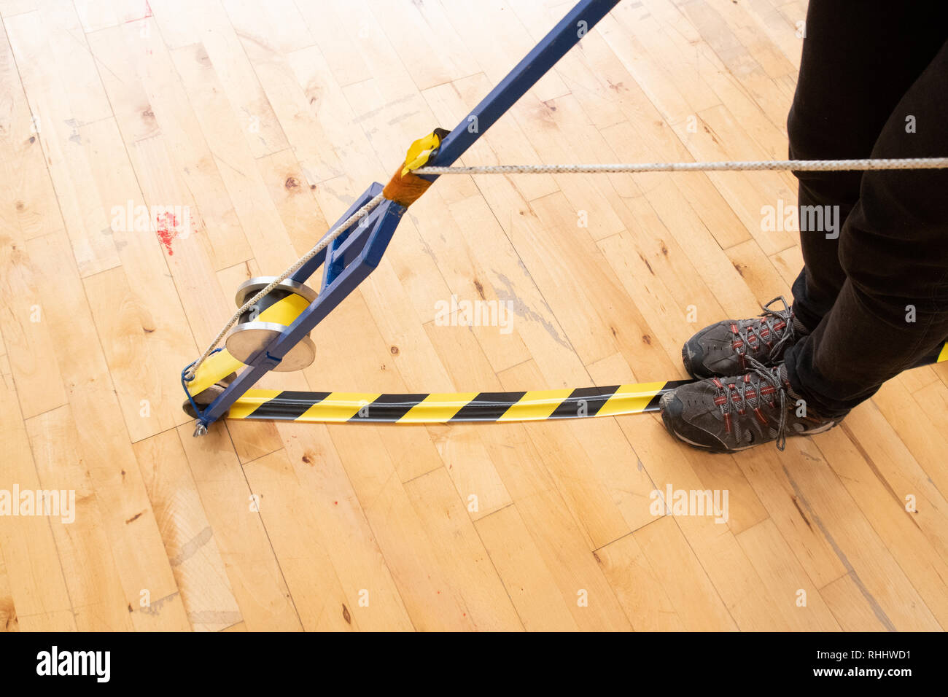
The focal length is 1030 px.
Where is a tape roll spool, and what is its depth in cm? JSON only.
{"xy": [270, 322], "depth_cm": 145.3}
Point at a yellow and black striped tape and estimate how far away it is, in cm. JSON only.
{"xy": [448, 403], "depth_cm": 168.3}
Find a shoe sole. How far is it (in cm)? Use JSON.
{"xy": [742, 448], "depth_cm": 163.8}
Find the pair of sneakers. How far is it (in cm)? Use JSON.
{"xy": [740, 385], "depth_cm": 163.0}
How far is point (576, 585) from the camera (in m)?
1.569
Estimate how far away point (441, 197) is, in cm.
188.4
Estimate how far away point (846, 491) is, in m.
1.662
